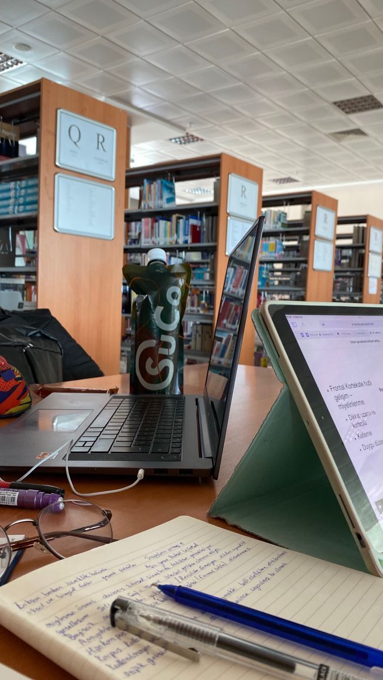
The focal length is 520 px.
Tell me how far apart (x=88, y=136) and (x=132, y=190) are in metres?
8.69

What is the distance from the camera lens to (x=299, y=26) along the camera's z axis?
446cm

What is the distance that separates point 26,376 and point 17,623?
4.54 feet

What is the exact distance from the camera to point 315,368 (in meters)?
0.43

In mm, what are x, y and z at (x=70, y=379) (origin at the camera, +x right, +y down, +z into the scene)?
(-471, 155, 2018)

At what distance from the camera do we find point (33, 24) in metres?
4.62

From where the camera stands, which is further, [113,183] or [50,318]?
[113,183]

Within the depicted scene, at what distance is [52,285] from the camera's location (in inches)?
129

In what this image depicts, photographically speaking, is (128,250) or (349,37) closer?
(349,37)

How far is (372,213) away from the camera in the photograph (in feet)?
33.8

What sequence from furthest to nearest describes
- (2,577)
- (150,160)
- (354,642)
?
(150,160) > (2,577) > (354,642)

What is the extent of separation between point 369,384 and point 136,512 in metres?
0.25

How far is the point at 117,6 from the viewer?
14.0 feet

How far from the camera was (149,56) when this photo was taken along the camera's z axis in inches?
202

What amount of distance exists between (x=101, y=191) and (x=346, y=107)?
4.16 m

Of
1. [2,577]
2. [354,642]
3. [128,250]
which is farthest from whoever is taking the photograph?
[128,250]

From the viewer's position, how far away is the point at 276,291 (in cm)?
730

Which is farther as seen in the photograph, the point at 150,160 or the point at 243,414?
the point at 150,160

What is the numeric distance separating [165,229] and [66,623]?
4885 mm

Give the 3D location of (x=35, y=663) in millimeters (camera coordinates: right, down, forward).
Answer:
(-87, 180, 290)

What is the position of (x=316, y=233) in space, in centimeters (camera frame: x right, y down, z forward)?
(145, -124, 606)

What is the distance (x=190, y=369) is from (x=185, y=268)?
0.64 m

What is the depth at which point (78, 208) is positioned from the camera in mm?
3335
